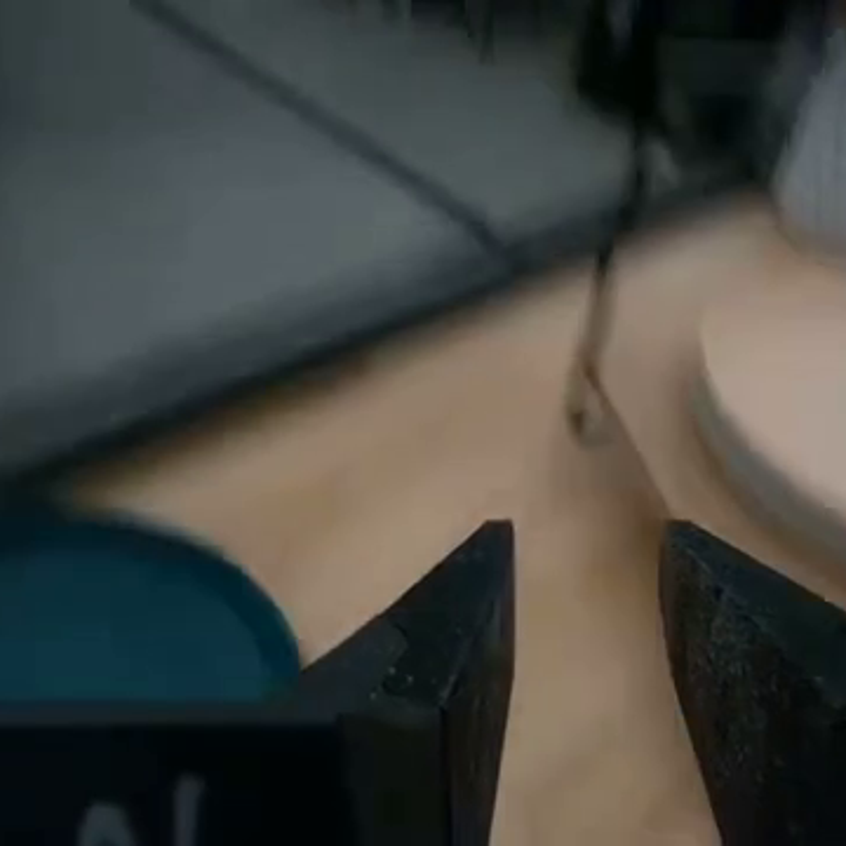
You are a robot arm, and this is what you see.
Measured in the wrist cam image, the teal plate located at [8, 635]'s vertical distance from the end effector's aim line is 9.9 cm down.
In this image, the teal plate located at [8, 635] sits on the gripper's left.
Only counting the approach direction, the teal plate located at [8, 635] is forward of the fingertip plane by 12.1 cm.
